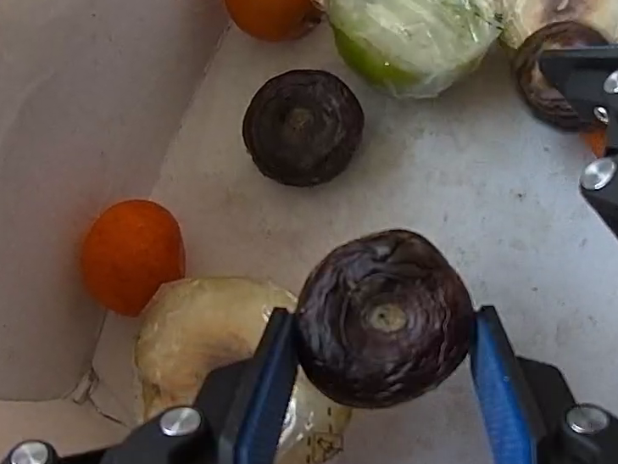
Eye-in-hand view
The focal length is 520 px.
**If the dark purple fruit located at (550, 111) were moved to the other side of the dark brown round fruit located at (386, 310), which way would it travel in the picture, right or left?
A) right
B) left**
B) left

**To move the view from the dark brown round fruit located at (386, 310) over to the dark purple fruit located at (550, 111), should the frame pan left or right?
A) right
B) left**
A) right

